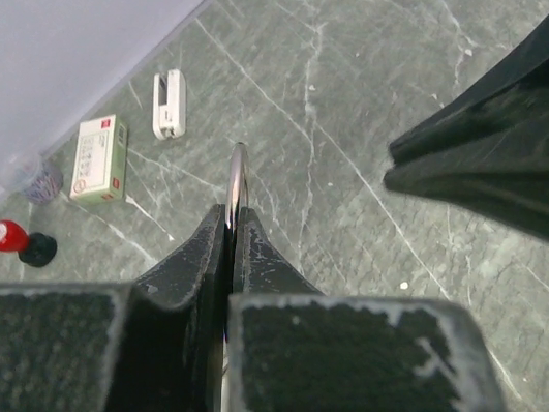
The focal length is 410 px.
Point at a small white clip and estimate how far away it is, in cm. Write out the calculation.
Pixel: (168, 85)
Edges: (153, 104), (185, 104)
Span in pixels = 185 - 153 = 32 px
Real span: about 4.3 cm
Depth = focal length * real span / span in pixels = 410 * 4.3 / 32 = 55.1 cm
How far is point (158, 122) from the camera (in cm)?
52.8
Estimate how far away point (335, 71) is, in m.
0.528
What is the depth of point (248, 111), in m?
0.534
